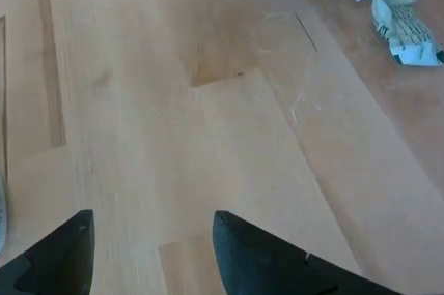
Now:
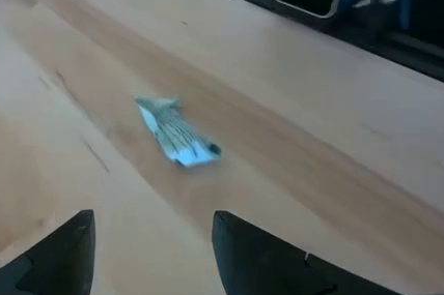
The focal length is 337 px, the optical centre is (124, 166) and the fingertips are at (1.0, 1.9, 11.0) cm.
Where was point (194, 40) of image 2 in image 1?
out of view
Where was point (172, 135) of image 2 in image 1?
[403, 31]
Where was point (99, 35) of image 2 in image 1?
out of view
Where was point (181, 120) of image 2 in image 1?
[418, 20]
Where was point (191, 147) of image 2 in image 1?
[421, 47]
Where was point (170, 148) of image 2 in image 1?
[396, 43]
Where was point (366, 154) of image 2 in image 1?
out of view
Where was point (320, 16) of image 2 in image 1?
out of view
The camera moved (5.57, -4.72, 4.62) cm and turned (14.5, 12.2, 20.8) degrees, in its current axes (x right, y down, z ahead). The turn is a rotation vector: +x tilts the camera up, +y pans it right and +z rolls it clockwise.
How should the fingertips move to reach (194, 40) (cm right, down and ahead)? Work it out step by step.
Match in image 1: out of view, so can't triangulate
Depth by eye ~ 22.4 cm
Right of the camera = (x - centre x) * depth / focal length = (194 - 124) * 22.4 / 337 = 4.7 cm
Down from the camera = (y - centre y) * depth / focal length = (40 - 166) * 22.4 / 337 = -8.4 cm
Offset = (right, down, depth) - fingertips = (4.7, -8.4, 22.4) - (1.0, 1.9, 11.0) = (3.7, -10.3, 11.4) cm
Would closing now pinch that exact spot? no
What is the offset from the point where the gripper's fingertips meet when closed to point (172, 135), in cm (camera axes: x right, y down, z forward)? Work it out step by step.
Match in image 1: (403, 31)
Lens distortion: small
With the camera's turn undone = (403, 31) rotated by (-14.5, -12.2, -20.8) degrees = (246, 71)
Parallax in x = 246 - 172 = 74 px
Pixels from centre = 246 - 124 = 122 px
Depth = (focal length * move right - pixels from centre * move ahead) / parallax = (337 * 5.57 - 122 * 4.62) / 74 = (1877.09 - 563.64) / 74 = 1313.45 / 74 = 17.7 cm
Right of the camera = (x - centre x) * depth / focal length = (172 - 124) * 17.7 / 337 = 2.5 cm
Down from the camera = (y - centre y) * depth / focal length = (135 - 166) * 17.7 / 337 = -1.6 cm
Offset = (right, down, depth) - fingertips = (2.5, -1.6, 17.7) - (1.0, 1.9, 11.0) = (1.5, -3.5, 6.7) cm
Would closing now pinch that exact spot? no
